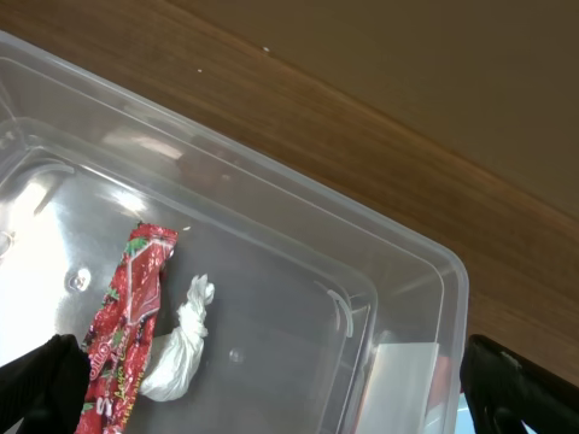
remaining TCP advance to the red wrapper:
11.0 cm
the red wrapper left-right relation to gripper:
left
